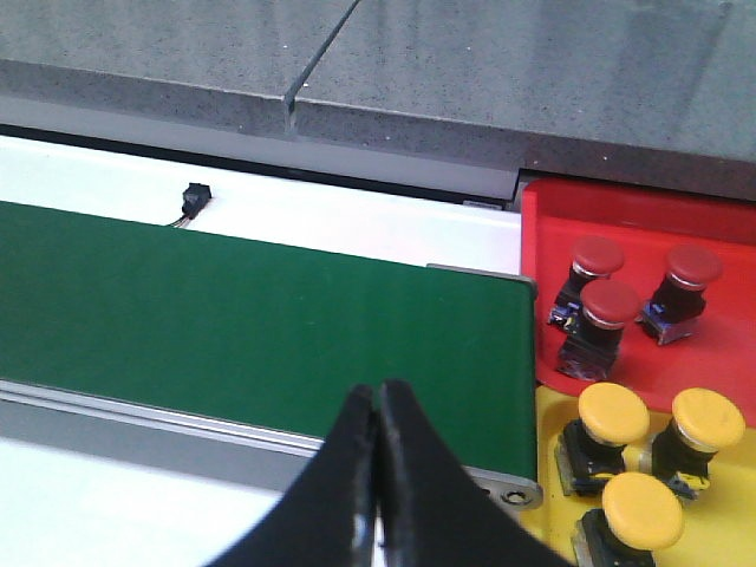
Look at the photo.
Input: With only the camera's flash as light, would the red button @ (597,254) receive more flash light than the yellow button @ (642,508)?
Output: No.
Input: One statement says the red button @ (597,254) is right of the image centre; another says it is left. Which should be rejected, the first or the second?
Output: The second.
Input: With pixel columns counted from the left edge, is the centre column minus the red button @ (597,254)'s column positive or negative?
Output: Negative.
